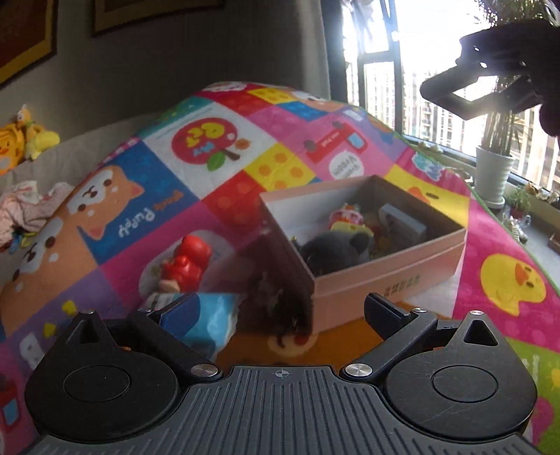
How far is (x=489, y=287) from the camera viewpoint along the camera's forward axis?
0.799 ft

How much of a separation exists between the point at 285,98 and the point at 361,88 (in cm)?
296.3

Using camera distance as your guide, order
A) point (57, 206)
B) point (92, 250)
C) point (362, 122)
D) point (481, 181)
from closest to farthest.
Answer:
point (92, 250) → point (362, 122) → point (57, 206) → point (481, 181)

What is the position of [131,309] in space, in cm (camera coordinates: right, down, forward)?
(-18.2, 9.6, 27.5)

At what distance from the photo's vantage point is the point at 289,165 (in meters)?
0.475

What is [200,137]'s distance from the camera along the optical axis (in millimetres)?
471

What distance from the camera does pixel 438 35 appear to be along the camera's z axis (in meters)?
1.651

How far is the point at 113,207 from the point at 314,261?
0.324 m

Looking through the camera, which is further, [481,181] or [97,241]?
[481,181]

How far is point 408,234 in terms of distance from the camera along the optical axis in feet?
1.002

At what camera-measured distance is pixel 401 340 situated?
0.246ft

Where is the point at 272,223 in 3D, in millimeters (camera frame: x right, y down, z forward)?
(-9, -9, 298)

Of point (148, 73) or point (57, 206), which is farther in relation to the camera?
point (148, 73)

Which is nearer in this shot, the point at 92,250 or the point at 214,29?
the point at 92,250

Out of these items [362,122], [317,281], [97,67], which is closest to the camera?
[317,281]

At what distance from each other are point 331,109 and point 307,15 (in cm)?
36.3

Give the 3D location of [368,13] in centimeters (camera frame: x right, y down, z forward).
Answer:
(83.3, -204.9, 172.7)

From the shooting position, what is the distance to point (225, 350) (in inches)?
8.80

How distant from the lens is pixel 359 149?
53.7 centimetres

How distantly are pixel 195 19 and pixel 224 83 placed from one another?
0.727 metres

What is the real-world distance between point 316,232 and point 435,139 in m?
2.684

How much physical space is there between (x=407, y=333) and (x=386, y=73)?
3.235 metres

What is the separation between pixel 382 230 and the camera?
13.59 inches
